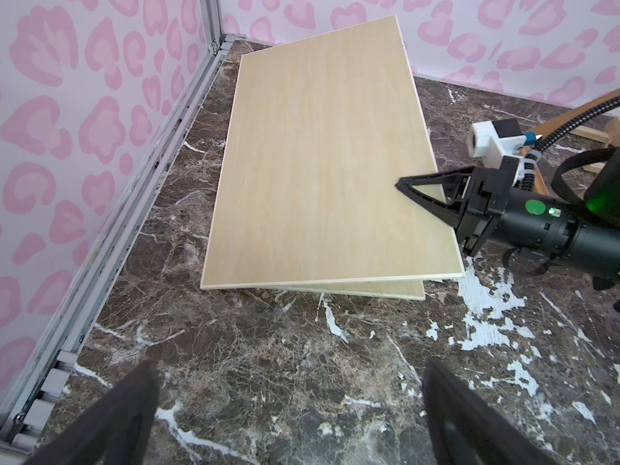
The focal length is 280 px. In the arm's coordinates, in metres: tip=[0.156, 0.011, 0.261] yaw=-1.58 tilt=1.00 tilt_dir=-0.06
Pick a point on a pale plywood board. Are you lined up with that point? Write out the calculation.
Pale plywood board: at (316, 219)
Where the gripper would land if it went straight down: (269, 384)
Offset right in the picture ~ 0.049 m
Offset up in the picture ~ 0.166 m
Picture right, in the arm's axes = (cos(yaw), sin(yaw)) = (cos(-1.58), sin(-1.58)) = (-0.009, -1.000)
Picture up, in the arm's axes = (-sin(yaw), cos(yaw)) = (1.000, -0.009)
Move = offset right * picture right + offset up * picture up = 0.049 * (-0.009, -1.000) + 0.166 * (1.000, -0.009) = (0.166, -0.050) m
New position = tip + move = (0.156, 0.011) + (0.166, -0.050) = (0.322, -0.039) m
Length of the move = sqrt(0.166**2 + (-0.050)**2) = 0.173 m
Lined up (within 0.02 m)? 0.173 >= 0.02, so no
